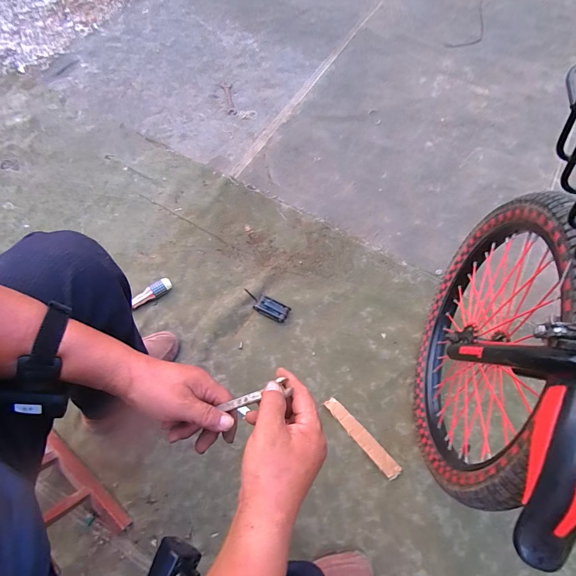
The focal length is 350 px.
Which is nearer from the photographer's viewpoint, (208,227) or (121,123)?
(208,227)

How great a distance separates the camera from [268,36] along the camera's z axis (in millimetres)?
1307

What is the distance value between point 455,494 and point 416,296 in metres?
0.51

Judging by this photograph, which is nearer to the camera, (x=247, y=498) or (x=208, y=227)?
(x=247, y=498)

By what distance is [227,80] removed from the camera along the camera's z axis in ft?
4.01

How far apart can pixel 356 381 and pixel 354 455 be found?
16.2 centimetres

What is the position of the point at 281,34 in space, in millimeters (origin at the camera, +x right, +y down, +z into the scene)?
(-29, -915, 1307)

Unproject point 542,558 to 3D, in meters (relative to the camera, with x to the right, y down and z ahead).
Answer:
(0.266, 0.285, 0.369)

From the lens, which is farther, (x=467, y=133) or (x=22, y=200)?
(x=467, y=133)

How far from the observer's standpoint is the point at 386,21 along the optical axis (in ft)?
4.53

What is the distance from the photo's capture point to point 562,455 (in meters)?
0.36

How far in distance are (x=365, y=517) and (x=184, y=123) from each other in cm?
119.2

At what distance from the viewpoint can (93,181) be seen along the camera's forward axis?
100.7 centimetres

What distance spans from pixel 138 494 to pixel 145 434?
115mm

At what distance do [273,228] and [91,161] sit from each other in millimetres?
594

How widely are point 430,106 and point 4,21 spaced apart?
1.64 meters

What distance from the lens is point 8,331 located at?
0.30 metres

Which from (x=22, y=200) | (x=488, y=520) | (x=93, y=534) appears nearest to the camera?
(x=93, y=534)

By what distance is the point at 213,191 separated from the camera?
3.366ft

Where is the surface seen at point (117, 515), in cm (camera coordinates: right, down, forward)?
(-34.0, 45.3, 64.7)

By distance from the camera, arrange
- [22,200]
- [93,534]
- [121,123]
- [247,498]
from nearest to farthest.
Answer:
1. [247,498]
2. [93,534]
3. [22,200]
4. [121,123]

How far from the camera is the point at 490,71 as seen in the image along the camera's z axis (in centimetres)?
131.6

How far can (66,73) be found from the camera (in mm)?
1194
